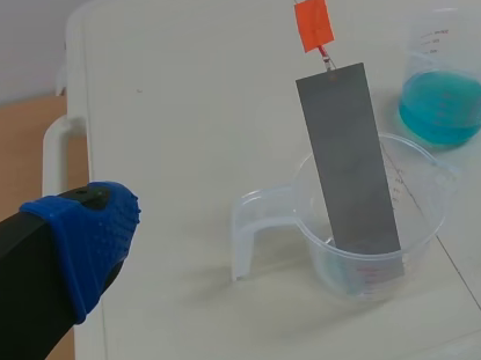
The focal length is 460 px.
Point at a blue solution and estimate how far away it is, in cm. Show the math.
Pixel: (446, 104)
Endpoints: (436, 144), (453, 72)
Apparent size = √((453 − 436)² + (144 − 72)²) = 74 px
True size ≈ 6.4 cm
Distance from the camera = focal length × true size ÷ apparent size = 460 × 6.4 ÷ 74 = 39.8 cm
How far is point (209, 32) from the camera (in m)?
0.519
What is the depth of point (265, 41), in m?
0.505
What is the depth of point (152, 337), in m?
0.308
